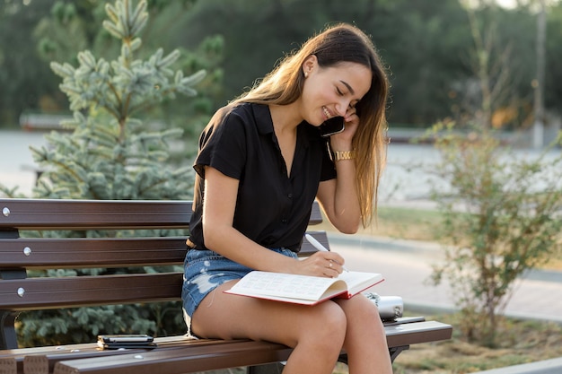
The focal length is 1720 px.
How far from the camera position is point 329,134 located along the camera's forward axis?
21.9 feet

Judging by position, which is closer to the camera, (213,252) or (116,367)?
(116,367)

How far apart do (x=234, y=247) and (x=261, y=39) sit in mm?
72383

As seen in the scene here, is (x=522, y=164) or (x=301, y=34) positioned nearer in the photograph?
(x=522, y=164)

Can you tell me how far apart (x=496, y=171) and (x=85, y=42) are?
561 inches

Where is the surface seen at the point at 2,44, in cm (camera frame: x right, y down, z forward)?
(-1243, -637, 7669)

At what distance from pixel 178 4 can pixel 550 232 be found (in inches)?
494

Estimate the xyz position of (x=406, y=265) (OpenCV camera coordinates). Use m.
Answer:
(1.18, 0.75, 16.24)

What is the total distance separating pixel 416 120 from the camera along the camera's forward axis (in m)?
79.7

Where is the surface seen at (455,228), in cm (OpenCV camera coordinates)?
(108, 26, 1068)

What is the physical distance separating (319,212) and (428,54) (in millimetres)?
68941

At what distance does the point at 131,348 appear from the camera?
5.35 m

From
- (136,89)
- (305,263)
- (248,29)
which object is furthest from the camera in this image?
(248,29)

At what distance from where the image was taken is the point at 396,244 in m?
17.7

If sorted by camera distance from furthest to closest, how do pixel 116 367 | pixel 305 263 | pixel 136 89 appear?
pixel 136 89, pixel 305 263, pixel 116 367

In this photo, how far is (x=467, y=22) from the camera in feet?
250

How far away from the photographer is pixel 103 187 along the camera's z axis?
891cm

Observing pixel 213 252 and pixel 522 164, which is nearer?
pixel 213 252

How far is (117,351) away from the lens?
5.25 m

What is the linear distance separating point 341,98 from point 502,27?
69.6 meters

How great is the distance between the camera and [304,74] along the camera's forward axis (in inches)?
245

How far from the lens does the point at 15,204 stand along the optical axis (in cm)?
617

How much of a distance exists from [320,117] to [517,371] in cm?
236
